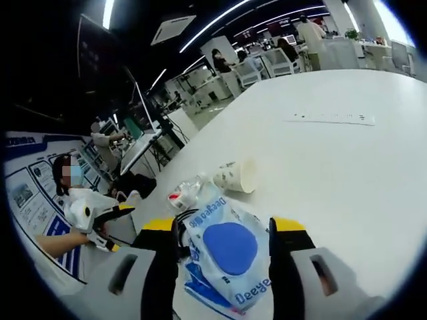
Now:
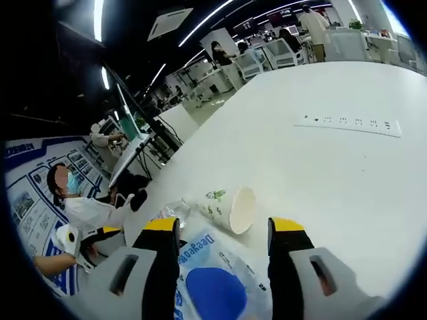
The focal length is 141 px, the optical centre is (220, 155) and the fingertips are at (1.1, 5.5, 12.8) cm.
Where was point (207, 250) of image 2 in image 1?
[220, 209]
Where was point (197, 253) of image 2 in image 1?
[212, 213]
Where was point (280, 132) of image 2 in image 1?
[276, 126]
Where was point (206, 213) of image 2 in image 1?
[219, 180]
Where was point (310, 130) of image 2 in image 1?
[301, 124]
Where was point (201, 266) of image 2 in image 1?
[216, 223]
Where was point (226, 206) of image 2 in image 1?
[237, 170]
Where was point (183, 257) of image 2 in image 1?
[199, 219]
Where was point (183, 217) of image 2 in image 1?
[198, 189]
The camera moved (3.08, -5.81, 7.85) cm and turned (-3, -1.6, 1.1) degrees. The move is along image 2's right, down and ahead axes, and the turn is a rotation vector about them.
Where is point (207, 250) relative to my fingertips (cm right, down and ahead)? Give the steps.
Match in image 1: (220, 209)
Lens distortion: too large to triangulate
Depth by eye ≈ 18.6 cm
Right of the camera ≈ -2.1 cm
Down from the camera ≈ 14.9 cm
Offset = (right, down, depth) - fingertips = (-2.1, 14.9, 18.6) - (1.1, 5.5, 12.8) = (-3.2, 9.4, 5.8) cm
Is that point where the fingertips would close? no
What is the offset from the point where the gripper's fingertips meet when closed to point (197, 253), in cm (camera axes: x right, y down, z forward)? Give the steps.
Match in image 1: (212, 213)
Lens distortion: too large to triangulate
Depth by eye ≈ 18.6 cm
Right of the camera ≈ -3.7 cm
Down from the camera ≈ 15.7 cm
Offset = (right, down, depth) - fingertips = (-3.7, 15.7, 18.6) - (1.1, 5.5, 12.8) = (-4.8, 10.2, 5.8) cm
Is that point where the fingertips would close? no
